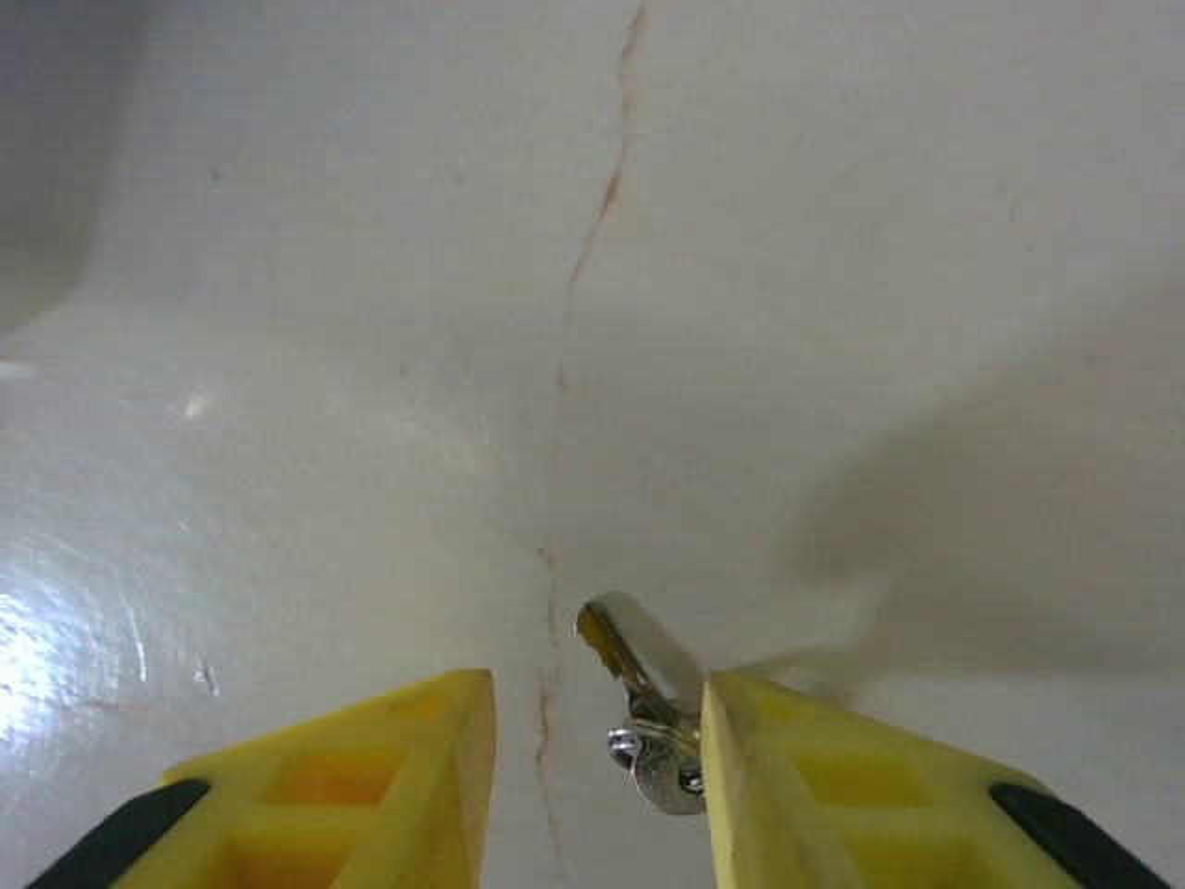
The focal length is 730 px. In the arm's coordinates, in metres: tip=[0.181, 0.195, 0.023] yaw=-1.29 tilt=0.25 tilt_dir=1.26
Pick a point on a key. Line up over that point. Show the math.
Key: at (634, 708)
Going straight down, the gripper lands at: (610, 669)
Error right in the picture ≈ 0.003 m
Error up in the picture ≈ -0.006 m
Picture right, in the arm's axes = (cos(yaw), sin(yaw)) = (cos(-1.29), sin(-1.29)) = (0.277, -0.961)
Picture up, in the arm's axes = (-sin(yaw), cos(yaw)) = (0.961, 0.277)
Move = error right × picture right + error up × picture up = 0.003 × (0.277, -0.961) + (-0.006) × (0.961, 0.277) = (-0.005, -0.005) m
New position = tip + move = (0.181, 0.195) + (-0.005, -0.005) = (0.176, 0.190) m
Length of the move = √((-0.005)² + (-0.005)²) = 0.007 m
Lined up before moving (within 0.02 m)? 0.007 < 0.02, so yes
